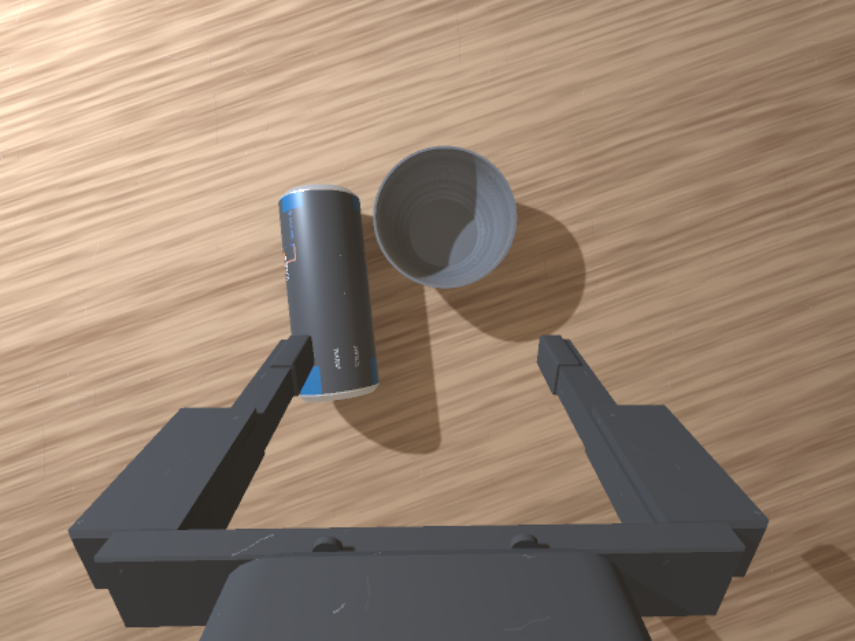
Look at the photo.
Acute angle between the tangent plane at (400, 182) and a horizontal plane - 71°
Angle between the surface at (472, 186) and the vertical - 30°
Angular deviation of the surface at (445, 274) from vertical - 32°
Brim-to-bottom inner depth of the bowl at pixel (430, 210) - 4.3cm
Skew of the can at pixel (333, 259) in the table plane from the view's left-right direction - 84°
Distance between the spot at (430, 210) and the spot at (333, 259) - 8.9cm
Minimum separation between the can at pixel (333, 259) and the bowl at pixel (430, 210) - 1.2cm
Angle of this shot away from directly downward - 2°
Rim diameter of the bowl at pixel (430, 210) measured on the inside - 8.8cm
